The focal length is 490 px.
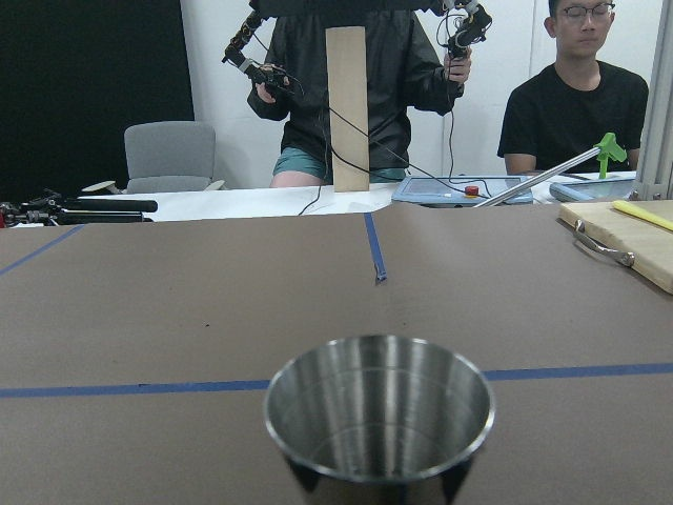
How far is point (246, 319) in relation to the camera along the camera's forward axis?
0.396 meters

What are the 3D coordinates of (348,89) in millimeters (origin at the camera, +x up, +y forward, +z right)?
(407, 1204, 28)

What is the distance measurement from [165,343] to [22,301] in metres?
0.187

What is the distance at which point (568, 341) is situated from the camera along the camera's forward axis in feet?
1.117

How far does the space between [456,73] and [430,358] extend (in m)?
1.300

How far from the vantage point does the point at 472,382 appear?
11.0 cm

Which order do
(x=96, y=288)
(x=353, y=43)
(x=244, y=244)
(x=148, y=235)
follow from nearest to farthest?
(x=96, y=288), (x=244, y=244), (x=148, y=235), (x=353, y=43)

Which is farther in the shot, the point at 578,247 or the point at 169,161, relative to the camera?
the point at 169,161

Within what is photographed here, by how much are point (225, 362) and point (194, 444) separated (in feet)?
0.265

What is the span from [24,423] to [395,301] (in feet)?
0.894

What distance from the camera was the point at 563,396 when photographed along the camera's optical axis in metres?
0.285

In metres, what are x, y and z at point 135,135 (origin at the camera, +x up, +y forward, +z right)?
(0.551, 2.245, -0.928)

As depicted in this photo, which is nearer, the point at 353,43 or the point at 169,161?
the point at 353,43

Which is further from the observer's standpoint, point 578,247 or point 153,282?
point 578,247

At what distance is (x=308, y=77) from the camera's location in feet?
5.146

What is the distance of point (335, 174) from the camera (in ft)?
4.170

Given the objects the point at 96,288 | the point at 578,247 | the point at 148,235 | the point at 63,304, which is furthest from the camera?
the point at 148,235

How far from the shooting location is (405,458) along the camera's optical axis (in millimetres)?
126

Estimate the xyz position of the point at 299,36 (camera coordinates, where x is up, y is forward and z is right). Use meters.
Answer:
(0.688, 1.537, -0.119)

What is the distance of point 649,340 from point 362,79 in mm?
1002

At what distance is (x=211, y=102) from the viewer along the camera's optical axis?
2403mm

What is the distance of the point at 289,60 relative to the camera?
1.573 m
